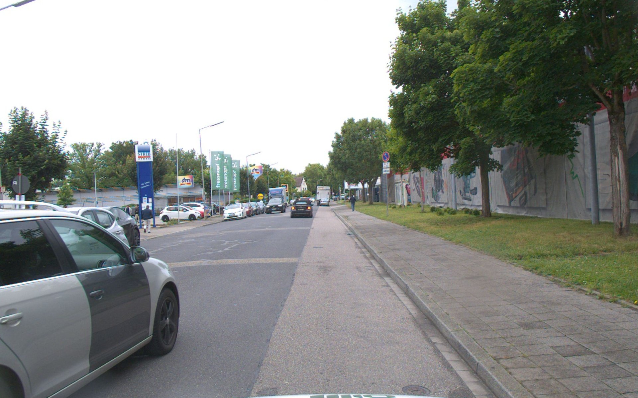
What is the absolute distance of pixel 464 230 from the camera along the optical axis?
665 inches

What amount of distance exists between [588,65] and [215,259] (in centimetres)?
1031

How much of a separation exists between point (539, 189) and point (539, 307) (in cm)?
1661

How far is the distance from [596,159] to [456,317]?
11.6 m

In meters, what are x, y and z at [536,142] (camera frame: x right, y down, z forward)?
(4.99, -1.20, 12.61)

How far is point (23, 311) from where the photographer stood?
3070 mm

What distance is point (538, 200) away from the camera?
21.8 m

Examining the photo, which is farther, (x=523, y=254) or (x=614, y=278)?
(x=523, y=254)

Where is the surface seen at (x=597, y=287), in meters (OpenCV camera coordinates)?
(3.62, 1.16, 7.10)

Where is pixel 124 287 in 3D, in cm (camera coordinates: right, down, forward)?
(-159, 70, 428)

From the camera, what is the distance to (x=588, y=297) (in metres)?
6.78

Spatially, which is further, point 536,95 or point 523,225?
point 523,225

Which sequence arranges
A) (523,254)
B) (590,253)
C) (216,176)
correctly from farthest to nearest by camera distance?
(216,176)
(523,254)
(590,253)

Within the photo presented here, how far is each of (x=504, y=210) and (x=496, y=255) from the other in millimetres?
16020

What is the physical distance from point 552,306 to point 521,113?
713cm

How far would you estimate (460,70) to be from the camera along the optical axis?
12986 millimetres

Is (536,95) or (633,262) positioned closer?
(633,262)

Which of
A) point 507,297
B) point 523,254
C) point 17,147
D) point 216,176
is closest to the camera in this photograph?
point 507,297

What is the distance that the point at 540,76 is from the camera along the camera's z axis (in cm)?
1276

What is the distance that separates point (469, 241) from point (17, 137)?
76.5 ft

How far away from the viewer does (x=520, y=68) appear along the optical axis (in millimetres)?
11924

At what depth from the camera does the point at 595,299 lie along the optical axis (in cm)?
656

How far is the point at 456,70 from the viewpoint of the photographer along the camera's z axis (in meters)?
13.0
